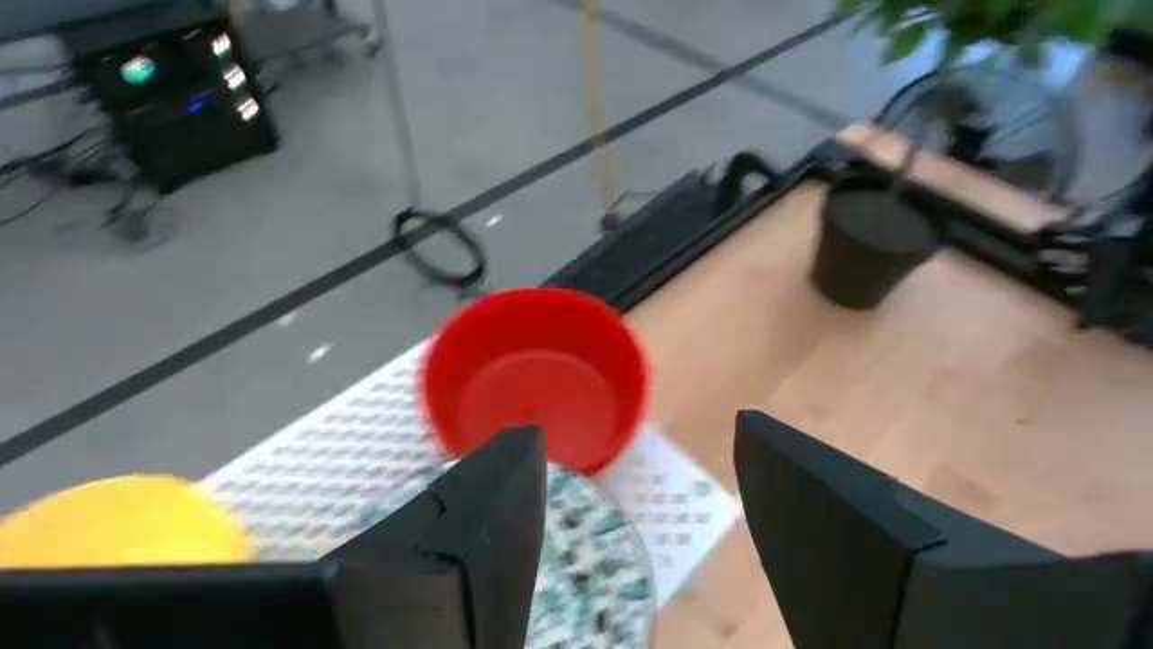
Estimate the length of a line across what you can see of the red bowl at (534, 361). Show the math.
True span ≈ 12.2 cm
Edges: (426, 361), (646, 391)
Apparent span = √((646 - 426)² + (391 - 361)²) = 222 px
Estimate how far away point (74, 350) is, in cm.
160.8
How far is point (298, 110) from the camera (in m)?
2.392
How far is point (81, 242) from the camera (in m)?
1.879
